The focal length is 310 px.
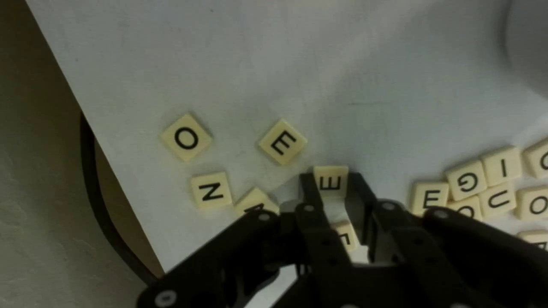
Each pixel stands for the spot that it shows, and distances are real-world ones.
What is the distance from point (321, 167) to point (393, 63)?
62 mm

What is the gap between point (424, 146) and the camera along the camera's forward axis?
6.45 inches

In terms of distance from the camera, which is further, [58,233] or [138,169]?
[58,233]

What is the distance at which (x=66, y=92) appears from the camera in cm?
16.5

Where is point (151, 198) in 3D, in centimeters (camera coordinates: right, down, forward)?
(-6.8, 2.3, 17.1)

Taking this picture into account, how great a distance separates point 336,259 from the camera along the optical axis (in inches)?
3.51

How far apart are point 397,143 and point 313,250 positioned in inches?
3.68

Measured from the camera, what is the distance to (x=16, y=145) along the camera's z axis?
0.17 meters

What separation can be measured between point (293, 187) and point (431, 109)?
0.08 m

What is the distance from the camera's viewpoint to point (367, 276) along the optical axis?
0.09m

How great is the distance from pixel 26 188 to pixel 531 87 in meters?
0.27

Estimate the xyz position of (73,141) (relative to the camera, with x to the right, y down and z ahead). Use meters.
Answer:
(-0.115, -0.008, 0.179)

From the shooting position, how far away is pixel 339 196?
6.72 inches

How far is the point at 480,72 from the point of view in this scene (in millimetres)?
151

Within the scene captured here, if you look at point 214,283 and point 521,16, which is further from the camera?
point 521,16

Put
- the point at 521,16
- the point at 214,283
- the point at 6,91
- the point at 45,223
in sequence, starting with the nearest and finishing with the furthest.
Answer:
the point at 214,283 < the point at 521,16 < the point at 6,91 < the point at 45,223

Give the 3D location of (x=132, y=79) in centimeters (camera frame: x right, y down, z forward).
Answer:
(-6.8, -3.7, 14.9)

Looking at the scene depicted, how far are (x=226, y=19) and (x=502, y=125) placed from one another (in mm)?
147

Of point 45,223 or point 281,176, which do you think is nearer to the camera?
point 281,176

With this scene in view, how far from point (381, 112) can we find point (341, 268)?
95mm

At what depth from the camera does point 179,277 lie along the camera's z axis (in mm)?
88

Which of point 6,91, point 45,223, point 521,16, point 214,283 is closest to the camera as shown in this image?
point 214,283

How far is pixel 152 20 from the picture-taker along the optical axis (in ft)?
0.46
